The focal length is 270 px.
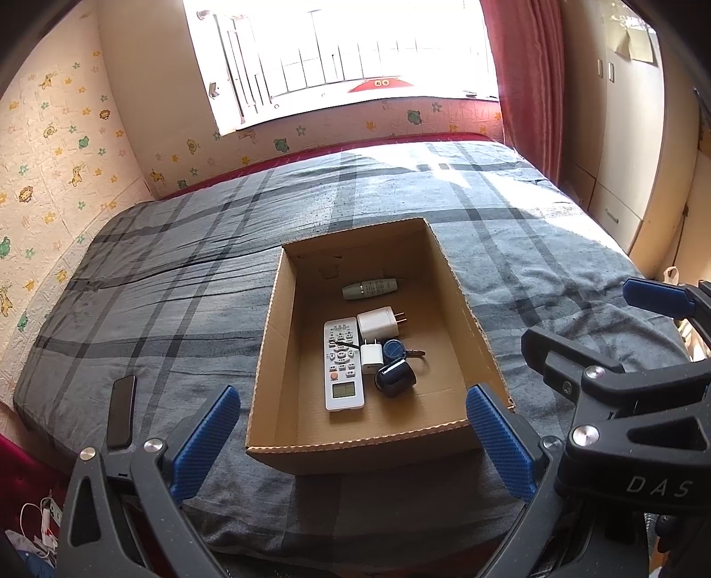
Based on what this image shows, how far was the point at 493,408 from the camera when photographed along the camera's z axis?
0.088 metres

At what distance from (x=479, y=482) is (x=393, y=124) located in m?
1.444

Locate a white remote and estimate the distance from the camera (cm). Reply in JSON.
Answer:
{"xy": [340, 364], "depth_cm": 34.5}

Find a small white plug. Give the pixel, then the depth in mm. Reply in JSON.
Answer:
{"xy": [370, 357], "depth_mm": 334}

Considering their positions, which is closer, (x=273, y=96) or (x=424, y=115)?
(x=424, y=115)

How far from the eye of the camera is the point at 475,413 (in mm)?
101

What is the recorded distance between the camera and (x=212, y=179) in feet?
4.236

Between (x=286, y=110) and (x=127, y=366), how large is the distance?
4.700ft

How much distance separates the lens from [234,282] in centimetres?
54.2

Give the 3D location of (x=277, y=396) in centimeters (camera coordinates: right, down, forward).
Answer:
(-7.5, 9.0, 26.4)

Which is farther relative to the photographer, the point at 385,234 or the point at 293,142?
the point at 293,142

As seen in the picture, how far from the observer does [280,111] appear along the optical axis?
1.224 meters

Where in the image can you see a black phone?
(122, 411)

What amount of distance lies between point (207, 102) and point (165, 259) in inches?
39.89

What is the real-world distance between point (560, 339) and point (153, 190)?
2.005 metres

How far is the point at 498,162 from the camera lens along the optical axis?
2.396ft

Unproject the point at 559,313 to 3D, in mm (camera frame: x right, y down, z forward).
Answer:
(326, 9, 337)

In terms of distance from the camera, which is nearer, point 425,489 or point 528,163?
point 425,489

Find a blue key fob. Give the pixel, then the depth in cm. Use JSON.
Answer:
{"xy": [393, 347], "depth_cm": 34.2}

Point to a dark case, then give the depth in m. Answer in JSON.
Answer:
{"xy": [395, 377], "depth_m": 0.300}

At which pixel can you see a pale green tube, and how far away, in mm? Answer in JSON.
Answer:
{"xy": [370, 289], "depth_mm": 427}

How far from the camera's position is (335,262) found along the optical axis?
1.378 ft

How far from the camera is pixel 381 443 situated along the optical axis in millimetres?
184
